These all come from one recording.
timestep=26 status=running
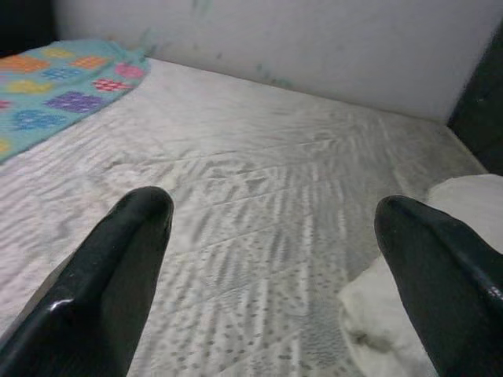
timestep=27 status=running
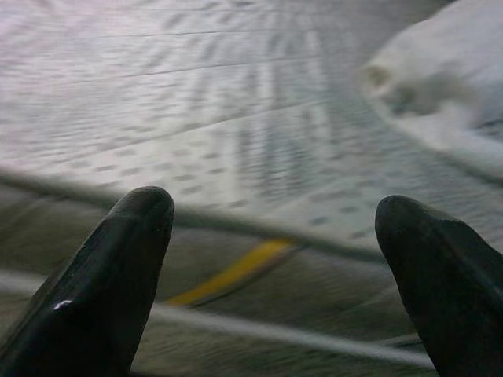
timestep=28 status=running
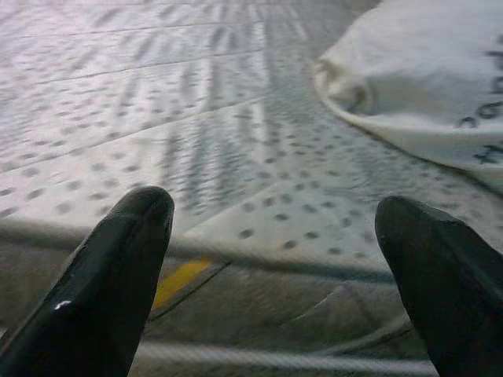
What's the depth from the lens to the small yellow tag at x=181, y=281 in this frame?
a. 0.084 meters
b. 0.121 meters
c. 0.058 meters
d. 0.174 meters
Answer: d.
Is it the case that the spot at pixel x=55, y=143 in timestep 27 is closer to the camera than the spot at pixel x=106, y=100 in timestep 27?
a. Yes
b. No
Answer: a.
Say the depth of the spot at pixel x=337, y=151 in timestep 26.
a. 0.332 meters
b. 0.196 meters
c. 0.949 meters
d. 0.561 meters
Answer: c.
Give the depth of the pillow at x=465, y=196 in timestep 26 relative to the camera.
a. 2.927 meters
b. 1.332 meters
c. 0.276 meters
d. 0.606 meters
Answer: d.
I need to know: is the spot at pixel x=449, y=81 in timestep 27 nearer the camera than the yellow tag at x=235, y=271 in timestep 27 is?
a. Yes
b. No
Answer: b.
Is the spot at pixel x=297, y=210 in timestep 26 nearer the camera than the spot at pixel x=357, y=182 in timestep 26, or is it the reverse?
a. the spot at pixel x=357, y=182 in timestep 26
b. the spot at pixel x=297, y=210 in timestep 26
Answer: b.
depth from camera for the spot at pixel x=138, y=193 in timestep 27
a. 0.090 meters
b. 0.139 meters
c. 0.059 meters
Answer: a.
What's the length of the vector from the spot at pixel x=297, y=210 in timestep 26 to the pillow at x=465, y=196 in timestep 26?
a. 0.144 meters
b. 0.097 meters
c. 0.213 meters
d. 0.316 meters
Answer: d.
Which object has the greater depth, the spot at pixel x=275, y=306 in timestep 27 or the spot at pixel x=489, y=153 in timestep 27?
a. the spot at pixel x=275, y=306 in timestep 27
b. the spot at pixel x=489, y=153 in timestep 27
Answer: b.
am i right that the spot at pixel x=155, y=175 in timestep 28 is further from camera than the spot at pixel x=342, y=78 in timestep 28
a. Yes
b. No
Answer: b.
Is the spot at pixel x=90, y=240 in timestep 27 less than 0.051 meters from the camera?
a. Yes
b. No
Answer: b.
